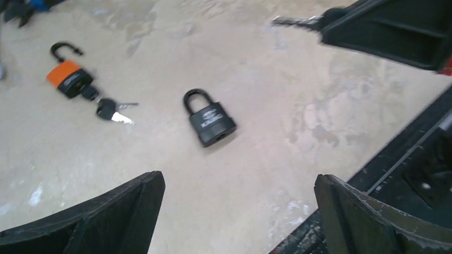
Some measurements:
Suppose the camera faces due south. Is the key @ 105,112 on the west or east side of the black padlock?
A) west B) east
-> B
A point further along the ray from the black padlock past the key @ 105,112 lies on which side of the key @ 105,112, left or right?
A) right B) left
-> B
